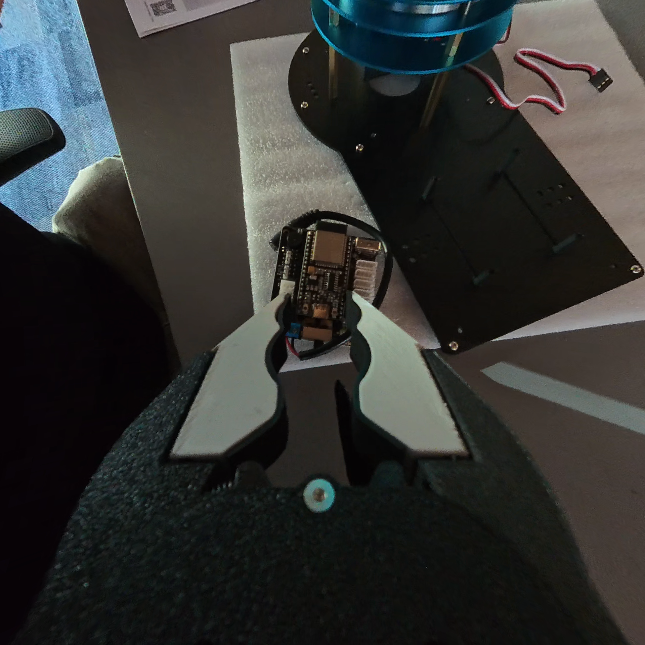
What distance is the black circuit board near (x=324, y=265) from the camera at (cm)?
15.6 cm.
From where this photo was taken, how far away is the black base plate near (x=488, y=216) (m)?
0.174 m.
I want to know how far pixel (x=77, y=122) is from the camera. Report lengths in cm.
114.5 cm.
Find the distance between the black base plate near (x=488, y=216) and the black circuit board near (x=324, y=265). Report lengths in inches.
4.4 in.
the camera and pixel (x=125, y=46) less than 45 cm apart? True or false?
True.
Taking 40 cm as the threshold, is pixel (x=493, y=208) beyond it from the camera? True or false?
False.
